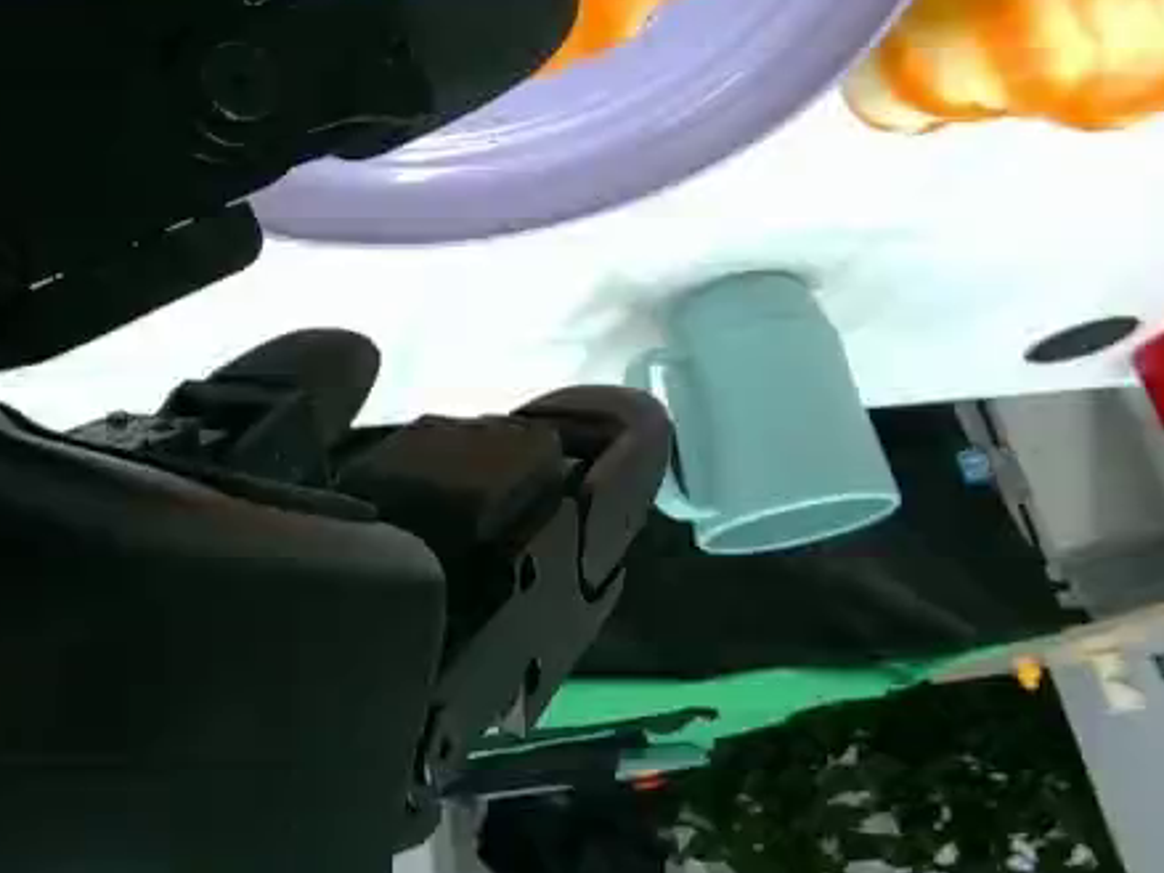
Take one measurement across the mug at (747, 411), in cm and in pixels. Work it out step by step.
Real size ≈ 11.3 cm
Edge pixels: (701, 286), (796, 545)
Size in pixels = √((796 - 701)² + (545 - 286)²) = 276 px
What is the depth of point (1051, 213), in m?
0.40
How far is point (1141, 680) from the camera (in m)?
2.07
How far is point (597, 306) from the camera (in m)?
0.42
